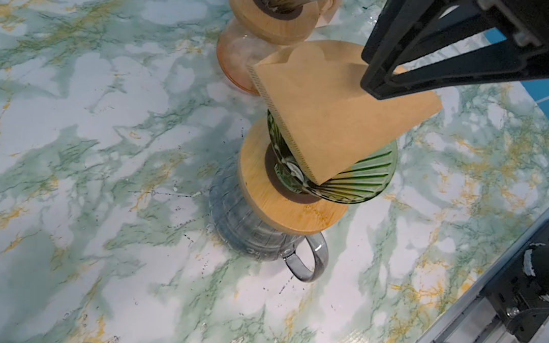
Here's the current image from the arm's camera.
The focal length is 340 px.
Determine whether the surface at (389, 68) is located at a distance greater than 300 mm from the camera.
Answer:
no
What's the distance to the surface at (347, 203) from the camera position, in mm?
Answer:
211 mm
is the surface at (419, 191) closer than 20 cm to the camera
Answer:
no
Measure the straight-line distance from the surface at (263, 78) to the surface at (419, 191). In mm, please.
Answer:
341 mm
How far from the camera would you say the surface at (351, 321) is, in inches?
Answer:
14.2 in
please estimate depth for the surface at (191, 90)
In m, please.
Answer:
0.396 m
